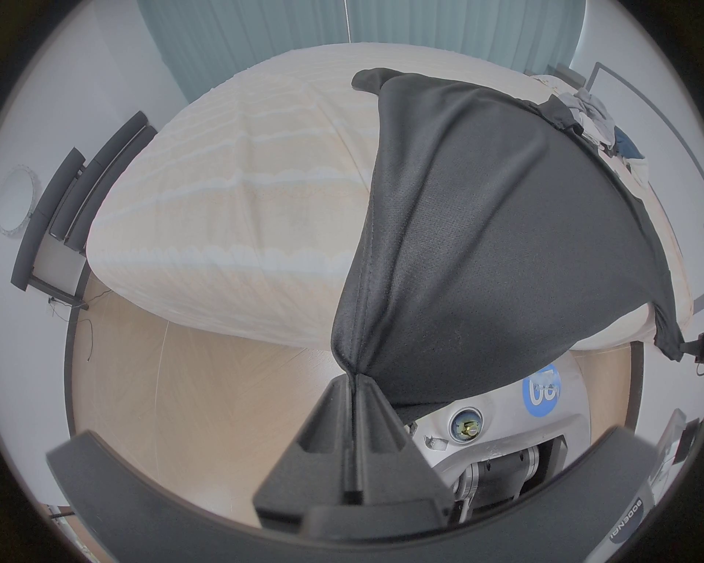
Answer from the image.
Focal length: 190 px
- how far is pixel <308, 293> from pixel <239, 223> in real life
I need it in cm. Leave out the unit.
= 8
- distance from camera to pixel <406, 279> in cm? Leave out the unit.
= 11
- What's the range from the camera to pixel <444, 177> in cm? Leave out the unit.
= 12
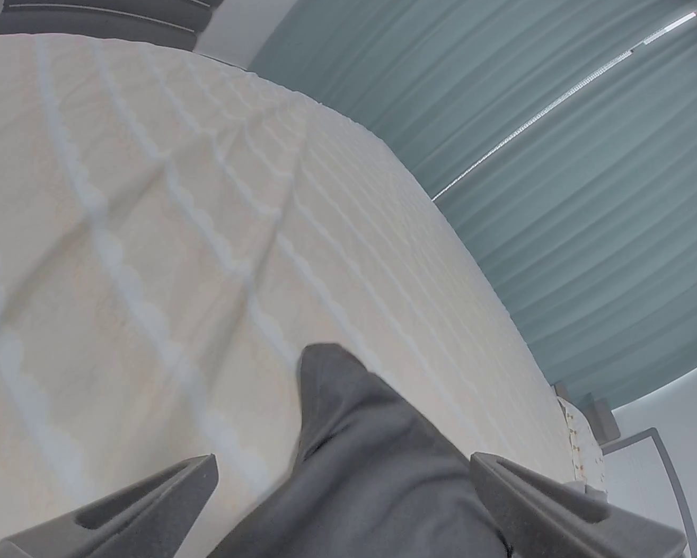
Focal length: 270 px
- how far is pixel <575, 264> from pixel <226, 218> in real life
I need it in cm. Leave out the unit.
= 162
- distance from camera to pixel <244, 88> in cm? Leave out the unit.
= 43
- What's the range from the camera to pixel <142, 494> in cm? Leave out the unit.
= 5
